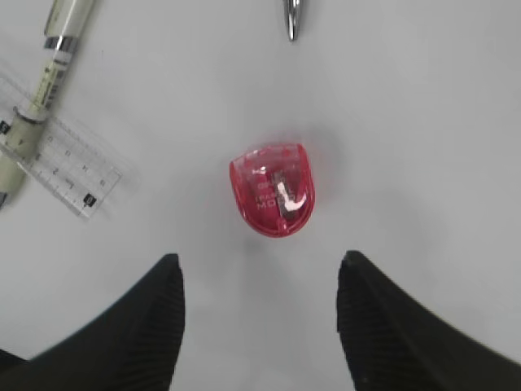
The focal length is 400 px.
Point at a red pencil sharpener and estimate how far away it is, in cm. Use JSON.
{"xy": [272, 179], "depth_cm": 18.0}
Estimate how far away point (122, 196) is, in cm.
20.2
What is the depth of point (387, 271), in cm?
20.7
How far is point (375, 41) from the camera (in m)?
0.179
